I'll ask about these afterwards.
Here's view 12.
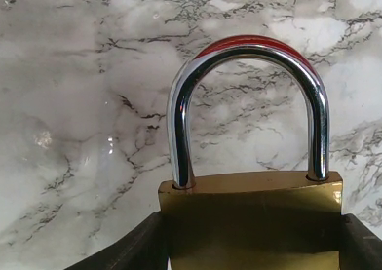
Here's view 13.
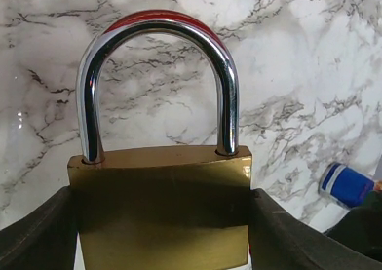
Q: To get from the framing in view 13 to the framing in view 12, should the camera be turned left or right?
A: Left.
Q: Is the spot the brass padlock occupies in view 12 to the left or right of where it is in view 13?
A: Right.
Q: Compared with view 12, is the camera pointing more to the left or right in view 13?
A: Right.
